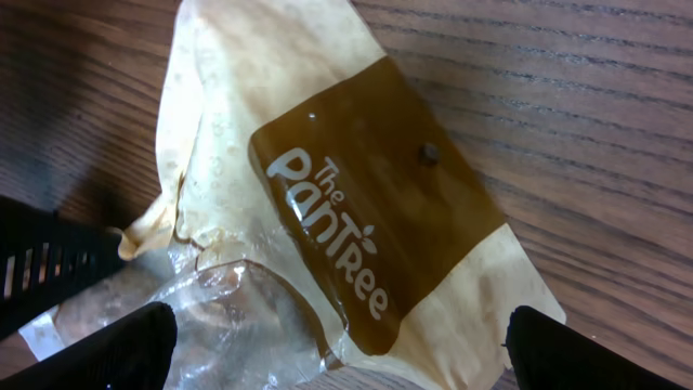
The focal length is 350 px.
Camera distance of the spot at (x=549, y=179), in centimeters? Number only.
11.5

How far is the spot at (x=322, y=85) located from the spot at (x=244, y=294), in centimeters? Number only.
7.4

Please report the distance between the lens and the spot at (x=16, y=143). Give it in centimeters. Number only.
17.8

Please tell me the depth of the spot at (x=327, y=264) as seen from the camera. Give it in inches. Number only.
3.8

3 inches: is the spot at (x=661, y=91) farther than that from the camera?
Yes

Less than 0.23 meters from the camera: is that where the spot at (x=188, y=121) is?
Yes

